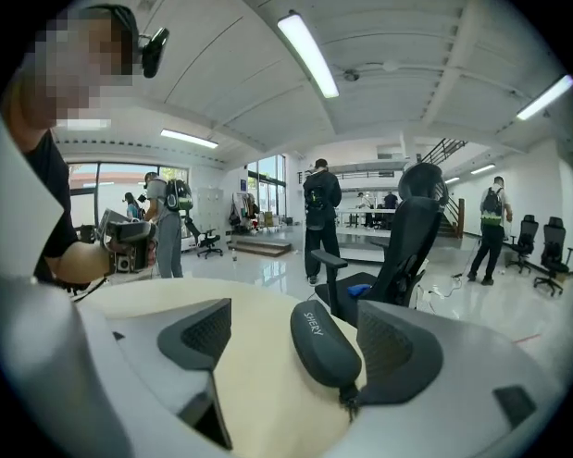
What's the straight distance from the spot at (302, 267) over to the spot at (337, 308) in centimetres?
188 cm
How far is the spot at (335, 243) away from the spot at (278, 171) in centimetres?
559 cm
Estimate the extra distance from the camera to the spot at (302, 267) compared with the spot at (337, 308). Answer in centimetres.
186 cm
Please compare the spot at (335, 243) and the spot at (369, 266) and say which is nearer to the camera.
the spot at (335, 243)
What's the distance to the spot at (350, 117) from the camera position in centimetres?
213 cm
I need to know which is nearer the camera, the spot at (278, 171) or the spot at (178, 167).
the spot at (178, 167)
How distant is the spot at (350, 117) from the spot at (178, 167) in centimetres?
460 cm
